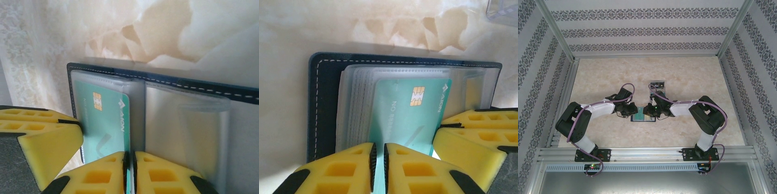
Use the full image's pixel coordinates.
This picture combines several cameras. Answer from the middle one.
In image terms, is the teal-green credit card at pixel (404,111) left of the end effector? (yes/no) no
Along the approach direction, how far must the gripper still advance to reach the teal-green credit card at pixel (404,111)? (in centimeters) That'd be 1.1 cm.
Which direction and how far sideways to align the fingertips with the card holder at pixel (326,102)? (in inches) Approximately 0.9 in left.
